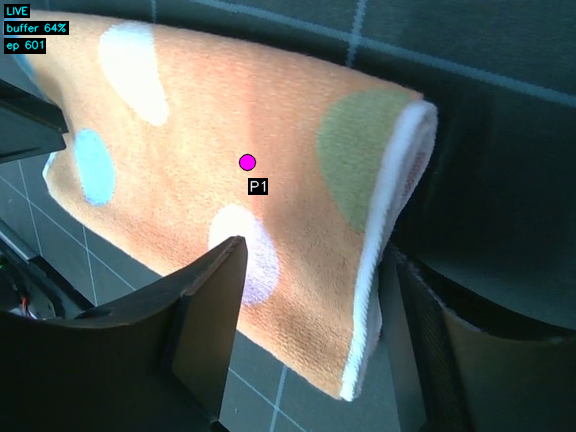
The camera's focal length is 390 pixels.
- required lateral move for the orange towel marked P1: left
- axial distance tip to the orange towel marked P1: 24 millimeters
